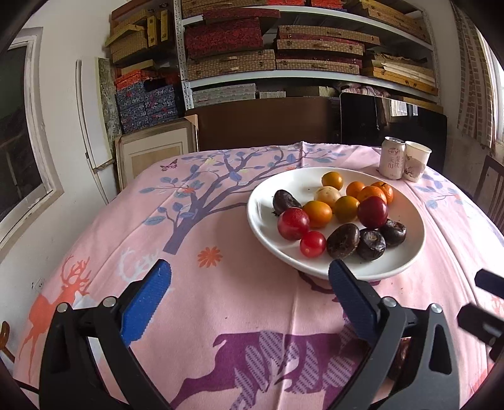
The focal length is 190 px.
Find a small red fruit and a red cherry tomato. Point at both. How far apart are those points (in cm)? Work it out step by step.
Small red fruit: pixel (371, 211), depth ~ 19.5 cm
Red cherry tomato: pixel (293, 225), depth ~ 21.2 cm
Difference in the image plane ~ 9.6 cm
Depth difference = 21.2 - 19.5 = 1.7 cm
Straight-line distance = sqrt(difference in the image plane**2 + depth difference**2) = sqrt(9.6**2 + 1.7**2) = 9.7 cm
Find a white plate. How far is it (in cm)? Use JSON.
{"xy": [301, 183], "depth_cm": 33.7}
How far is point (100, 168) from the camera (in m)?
1.035
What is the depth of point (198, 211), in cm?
31.9
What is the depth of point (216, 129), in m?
1.095
